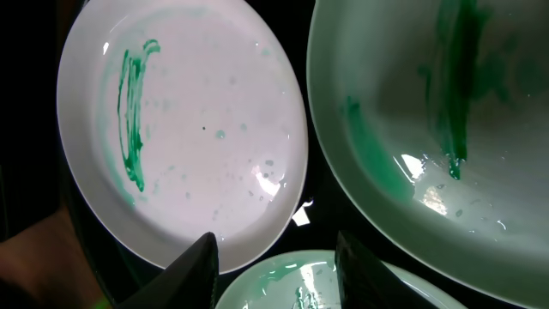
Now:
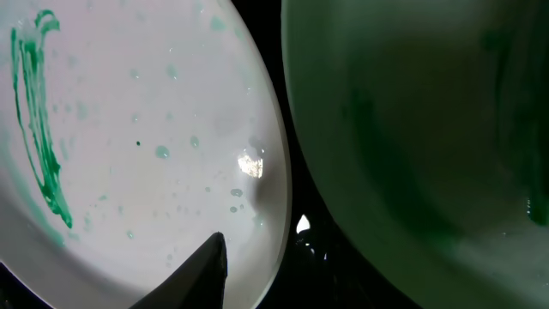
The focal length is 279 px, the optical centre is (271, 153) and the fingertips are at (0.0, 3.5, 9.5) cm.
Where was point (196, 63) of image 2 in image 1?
[252, 79]
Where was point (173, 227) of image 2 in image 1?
[223, 189]
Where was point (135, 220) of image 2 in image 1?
[193, 184]
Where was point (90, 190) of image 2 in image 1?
[163, 162]
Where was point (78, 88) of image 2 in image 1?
[165, 90]
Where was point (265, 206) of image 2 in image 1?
[288, 172]
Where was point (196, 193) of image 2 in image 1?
[241, 164]
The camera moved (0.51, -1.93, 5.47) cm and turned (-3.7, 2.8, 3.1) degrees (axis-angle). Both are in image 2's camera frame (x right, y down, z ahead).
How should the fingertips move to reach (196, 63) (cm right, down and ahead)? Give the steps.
Match in image 1: (252, 79)
Lens distortion: small
With the camera's turn undone = (252, 79) rotated by (3.7, -2.8, -3.1) degrees = (233, 60)
Shift in x = 233 − 196 = 37 px
Pixels from centre = 233 − 271 = -38 px
Depth = (focal length × move right − pixels from centre × move ahead) / shift = (279 × 0.51 − (-38) × 5.47) / 37 = (142.29 − (-207.86)) / 37 = 350.15 / 37 = 9.5 cm
Right of the camera = (x − centre x) × depth / focal length = (196 − 271) × 9.5 / 279 = -2.6 cm
Down from the camera = (y − centre y) × depth / focal length = (63 − 153) × 9.5 / 279 = -3.1 cm
From the fingertips = (right, down, depth) − fingertips = (-2.6, -3.1, 9.5) − (0.0, 3.5, 9.5) = (-2.6, -6.6, 0.0) cm
Would the fingertips close on that exact spot? no
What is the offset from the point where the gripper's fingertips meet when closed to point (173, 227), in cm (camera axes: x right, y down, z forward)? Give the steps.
Match in image 1: (223, 189)
Lens distortion: small
With the camera's turn undone = (223, 189) rotated by (3.7, -2.8, -3.1) degrees = (211, 174)
Shift in y = 174 − 227 = -53 px
Pixels from centre = 174 − 153 = 21 px
Depth = (focal length × move down − pixels from centre × move ahead) / shift = (279 × (-1.93) − 21 × 5.47) / (-53) = (-538.47 − 114.87) / (-53) = -653.34 / (-53) = 12.3 cm
Right of the camera = (x − centre x) × depth / focal length = (173 − 271) × 12.3 / 279 = -4.3 cm
Down from the camera = (y − centre y) × depth / focal length = (227 − 153) × 12.3 / 279 = 3.3 cm
From the fingertips = (right, down, depth) − fingertips = (-4.3, 3.3, 12.3) − (0.0, 3.5, 9.5) = (-4.3, -0.2, 2.8) cm
Would the fingertips close on that exact spot? no
